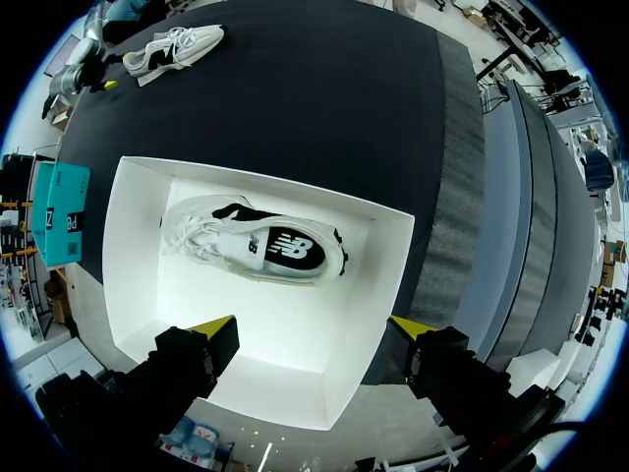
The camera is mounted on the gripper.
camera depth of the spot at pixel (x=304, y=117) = 310 mm
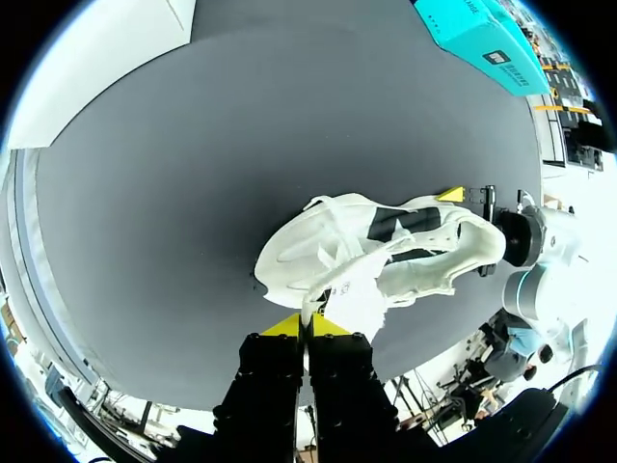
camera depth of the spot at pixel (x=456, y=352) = 1808 mm
